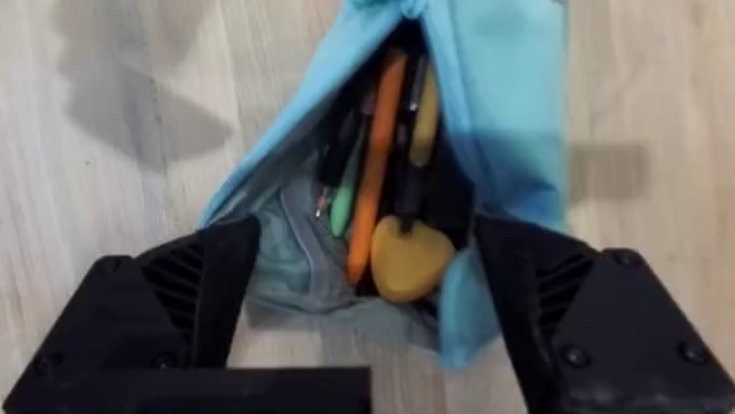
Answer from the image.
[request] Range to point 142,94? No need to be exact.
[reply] 27 centimetres.
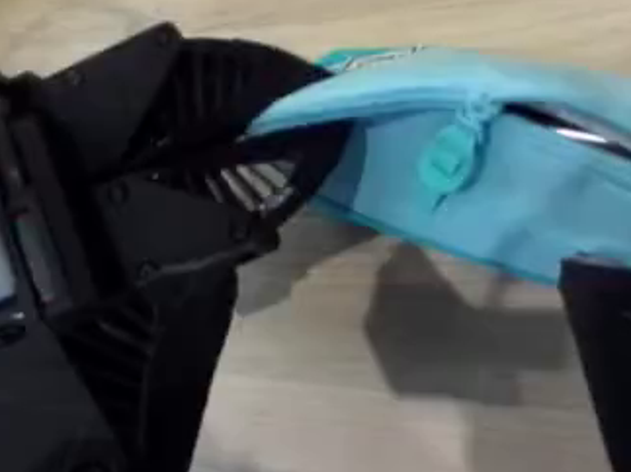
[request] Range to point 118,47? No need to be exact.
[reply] 26 centimetres.
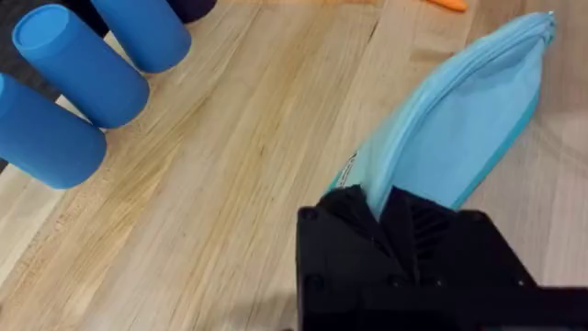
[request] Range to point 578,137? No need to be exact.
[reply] 27 centimetres.
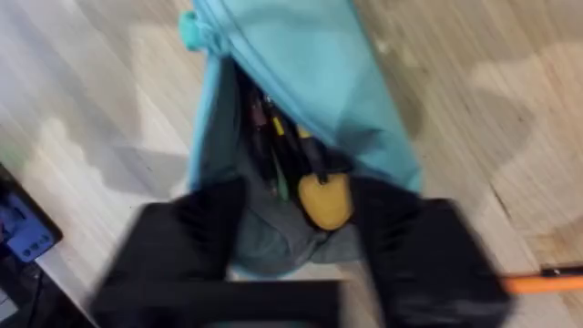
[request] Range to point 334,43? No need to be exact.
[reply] 19 centimetres.
